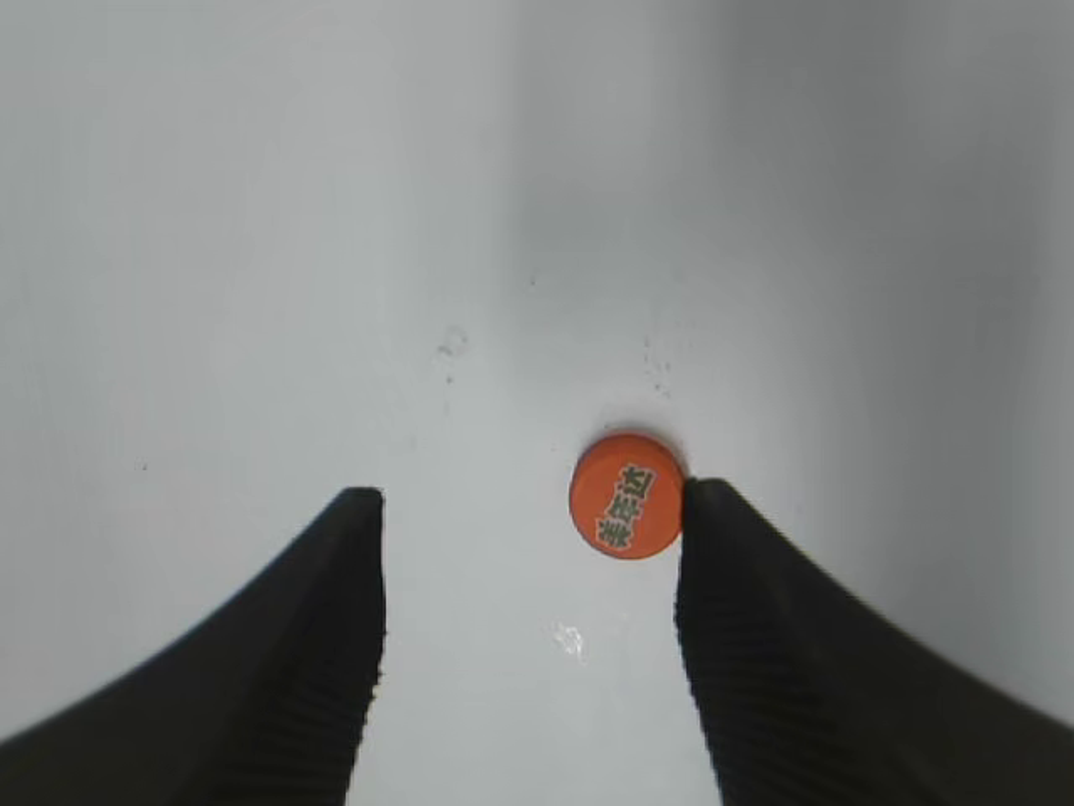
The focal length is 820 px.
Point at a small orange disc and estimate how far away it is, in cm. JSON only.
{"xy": [628, 494], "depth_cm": 20.9}
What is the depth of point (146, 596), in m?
0.253
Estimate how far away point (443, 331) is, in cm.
21.3
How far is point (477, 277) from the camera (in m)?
0.207
